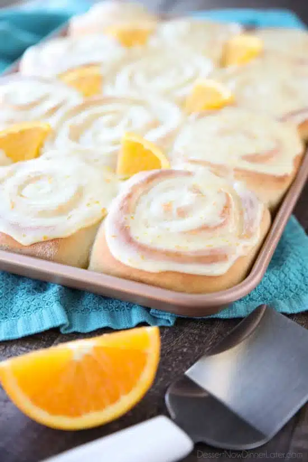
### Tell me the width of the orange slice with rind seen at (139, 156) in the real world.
Approximately 1.1 inches.

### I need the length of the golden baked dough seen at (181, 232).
Somewhere around 3.7 inches.

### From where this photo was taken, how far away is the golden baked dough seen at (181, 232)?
17.5 inches or so.

